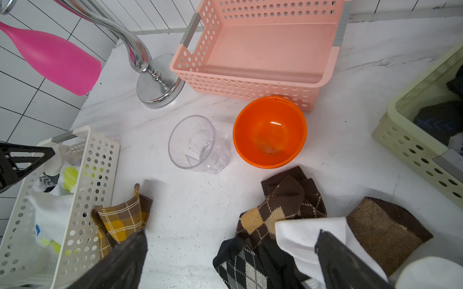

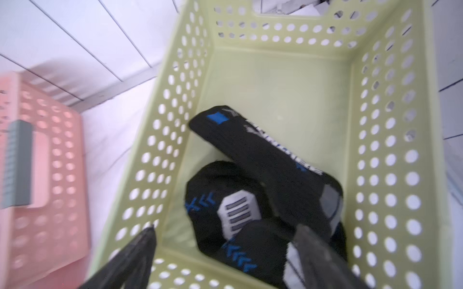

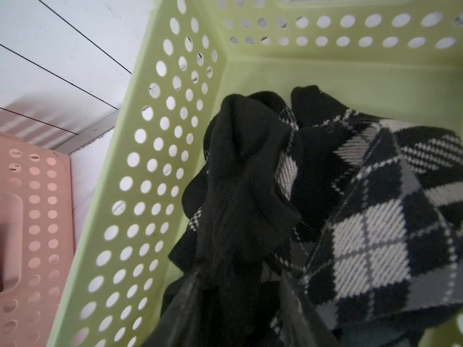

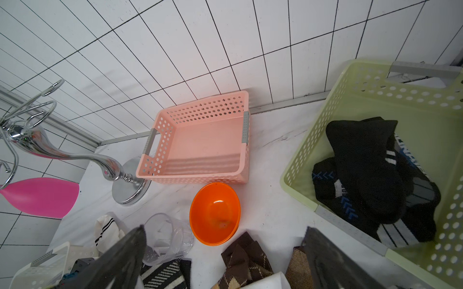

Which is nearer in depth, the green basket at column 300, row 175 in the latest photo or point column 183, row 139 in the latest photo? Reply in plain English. Closer: the green basket at column 300, row 175 in the latest photo
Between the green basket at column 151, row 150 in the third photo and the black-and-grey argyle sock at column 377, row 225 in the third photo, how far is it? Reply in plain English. About 13.6 cm apart.
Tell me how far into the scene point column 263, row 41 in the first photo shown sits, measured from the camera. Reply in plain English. 39.5 cm, roughly.
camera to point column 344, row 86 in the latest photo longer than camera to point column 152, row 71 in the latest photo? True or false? false
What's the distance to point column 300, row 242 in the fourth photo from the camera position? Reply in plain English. Close to 29.2 cm.
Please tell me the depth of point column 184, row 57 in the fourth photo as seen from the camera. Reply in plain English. Point column 184, row 57 in the fourth photo sits about 38.8 cm away.
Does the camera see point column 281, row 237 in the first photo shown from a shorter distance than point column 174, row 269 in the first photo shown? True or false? true
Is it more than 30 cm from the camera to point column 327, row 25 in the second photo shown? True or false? false
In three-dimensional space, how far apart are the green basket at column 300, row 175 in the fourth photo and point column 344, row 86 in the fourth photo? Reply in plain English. Best guess: 20.7 cm.
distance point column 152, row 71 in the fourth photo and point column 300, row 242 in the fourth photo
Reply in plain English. Looks like 49.3 cm.
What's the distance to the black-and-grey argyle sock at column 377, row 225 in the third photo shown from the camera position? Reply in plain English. Roughly 8.3 cm from the viewpoint.
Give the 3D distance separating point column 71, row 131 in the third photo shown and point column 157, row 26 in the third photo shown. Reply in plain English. About 23.5 cm apart.
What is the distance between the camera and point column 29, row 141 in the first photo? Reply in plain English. I'd say 53.3 cm.
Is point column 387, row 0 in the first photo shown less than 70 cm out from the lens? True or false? true
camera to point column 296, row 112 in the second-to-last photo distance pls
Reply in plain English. Estimated at 13.2 cm.
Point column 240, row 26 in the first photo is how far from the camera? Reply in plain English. 43.3 cm, roughly.
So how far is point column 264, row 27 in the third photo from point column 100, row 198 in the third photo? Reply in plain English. I'd say 15.8 cm.
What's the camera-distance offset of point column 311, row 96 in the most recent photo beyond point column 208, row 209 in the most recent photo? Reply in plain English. About 7.5 cm further away.
